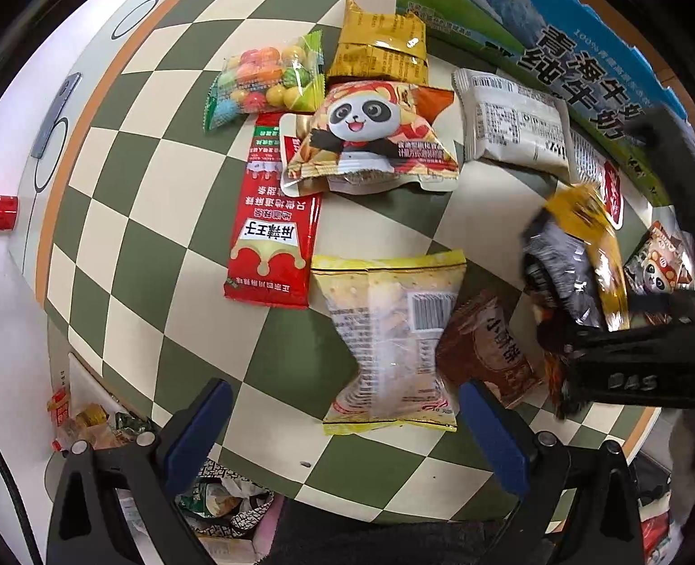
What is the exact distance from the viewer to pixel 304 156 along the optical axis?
0.133 metres

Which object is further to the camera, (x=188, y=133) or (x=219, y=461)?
(x=219, y=461)

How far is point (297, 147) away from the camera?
0.148 m

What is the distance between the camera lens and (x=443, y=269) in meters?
0.153

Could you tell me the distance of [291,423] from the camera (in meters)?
0.185

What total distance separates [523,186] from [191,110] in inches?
10.44

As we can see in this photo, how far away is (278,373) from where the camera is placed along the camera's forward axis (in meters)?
0.182

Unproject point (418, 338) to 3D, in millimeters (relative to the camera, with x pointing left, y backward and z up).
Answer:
(-36, -137, -28)

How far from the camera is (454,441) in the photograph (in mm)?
179

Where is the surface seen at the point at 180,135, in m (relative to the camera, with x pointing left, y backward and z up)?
(0.135, -0.173, 0.122)

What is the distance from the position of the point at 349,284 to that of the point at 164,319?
0.154 meters

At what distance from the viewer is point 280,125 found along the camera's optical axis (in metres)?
0.150

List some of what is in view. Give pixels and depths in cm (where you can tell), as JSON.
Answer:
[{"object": "white packet", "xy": [514, 119], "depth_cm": 14.1}, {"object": "brown packet", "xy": [487, 349], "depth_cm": 16.6}, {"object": "blue-green milk box", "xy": [591, 74]}, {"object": "yellow packet", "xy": [379, 47]}, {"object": "round green-and-cream checked table", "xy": [154, 245], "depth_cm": 18.1}, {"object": "panda packet", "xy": [370, 132], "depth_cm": 12.0}]

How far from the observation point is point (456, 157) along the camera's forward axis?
0.538 feet

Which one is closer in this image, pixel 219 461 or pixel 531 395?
pixel 531 395

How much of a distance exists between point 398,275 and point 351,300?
0.095 feet

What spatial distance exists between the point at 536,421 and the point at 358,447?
0.155 metres

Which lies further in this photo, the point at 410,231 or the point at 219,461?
the point at 219,461
